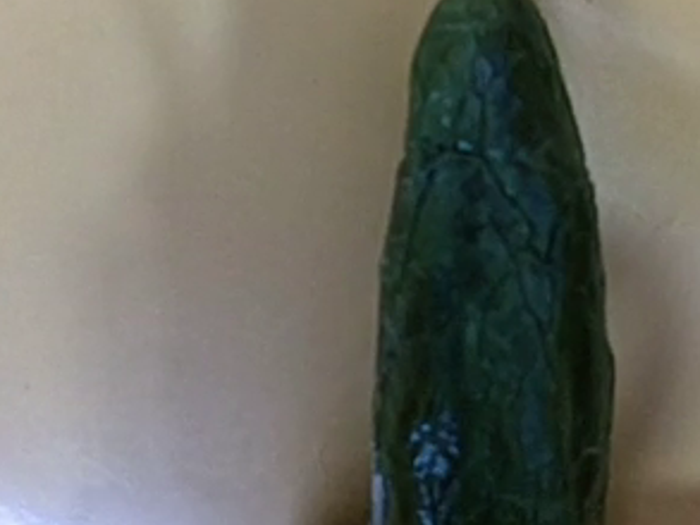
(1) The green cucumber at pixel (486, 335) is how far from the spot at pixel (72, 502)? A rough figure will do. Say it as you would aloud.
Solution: Seven centimetres.
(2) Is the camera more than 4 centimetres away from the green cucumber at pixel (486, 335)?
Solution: Yes.
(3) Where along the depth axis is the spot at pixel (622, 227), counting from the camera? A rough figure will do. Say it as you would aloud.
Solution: Nine centimetres.
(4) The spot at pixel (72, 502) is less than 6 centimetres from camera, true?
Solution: No.
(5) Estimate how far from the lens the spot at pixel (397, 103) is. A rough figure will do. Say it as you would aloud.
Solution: Nine centimetres.
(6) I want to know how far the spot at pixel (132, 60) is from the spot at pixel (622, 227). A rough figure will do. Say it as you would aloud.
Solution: Six centimetres.
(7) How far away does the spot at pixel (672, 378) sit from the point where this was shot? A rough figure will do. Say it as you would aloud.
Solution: Nine centimetres.
